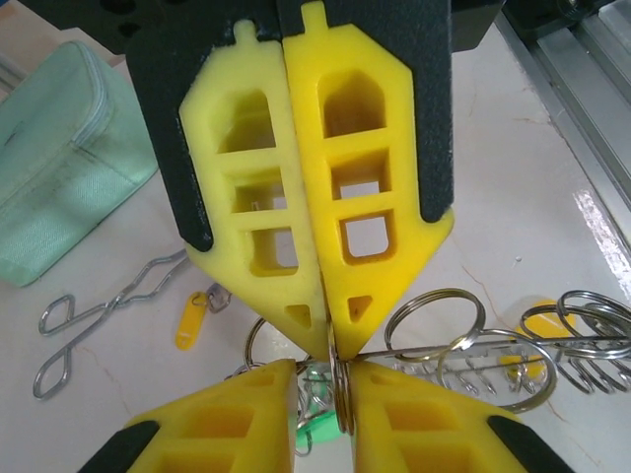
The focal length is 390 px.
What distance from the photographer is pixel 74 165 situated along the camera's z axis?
1.281ft

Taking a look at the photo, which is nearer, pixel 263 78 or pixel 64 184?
pixel 263 78

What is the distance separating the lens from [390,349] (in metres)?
0.224

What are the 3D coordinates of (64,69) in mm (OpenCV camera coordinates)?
(-302, -200, 460)

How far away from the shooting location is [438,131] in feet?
0.209

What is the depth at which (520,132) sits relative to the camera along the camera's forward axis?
0.883ft

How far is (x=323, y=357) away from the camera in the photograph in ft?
0.262

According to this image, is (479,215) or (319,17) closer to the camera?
(319,17)

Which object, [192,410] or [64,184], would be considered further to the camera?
[64,184]

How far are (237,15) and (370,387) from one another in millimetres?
70

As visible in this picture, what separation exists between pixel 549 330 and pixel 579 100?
0.162 m

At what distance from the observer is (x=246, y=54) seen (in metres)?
0.062

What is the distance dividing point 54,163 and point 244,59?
1.341ft

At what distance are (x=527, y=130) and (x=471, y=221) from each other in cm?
7.8

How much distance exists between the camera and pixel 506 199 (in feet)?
0.829

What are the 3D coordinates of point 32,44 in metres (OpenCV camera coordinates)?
(-0.496, -0.334, 0.671)

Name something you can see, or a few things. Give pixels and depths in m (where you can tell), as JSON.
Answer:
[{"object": "green key", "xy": [316, 423]}, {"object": "keyring", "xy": [340, 392]}, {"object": "forceps", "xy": [126, 293], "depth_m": 0.373}]

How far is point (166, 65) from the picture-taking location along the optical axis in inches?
2.49
